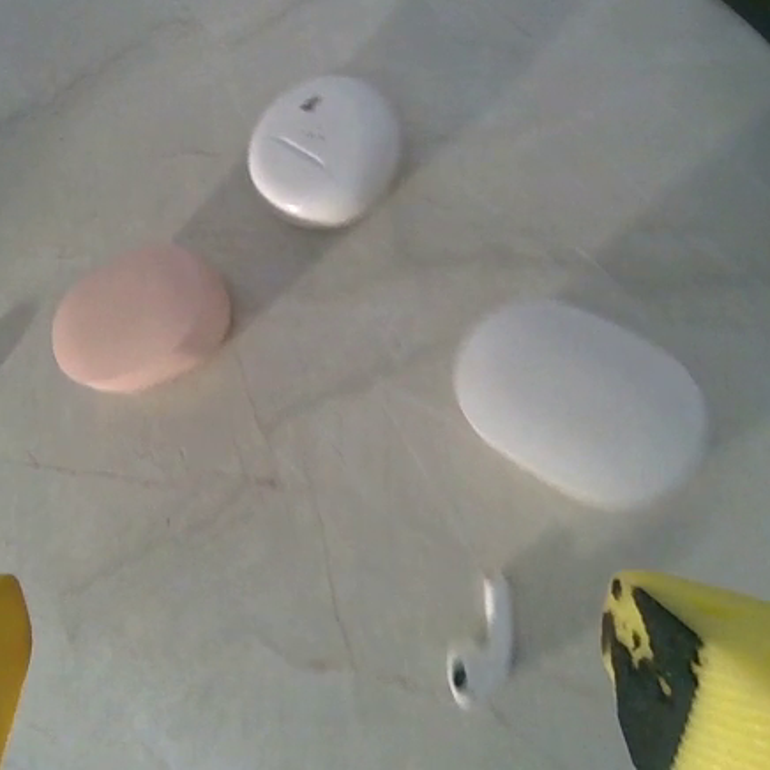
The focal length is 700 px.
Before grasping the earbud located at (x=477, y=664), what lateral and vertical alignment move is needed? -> 4.2 cm right; 7.5 cm down
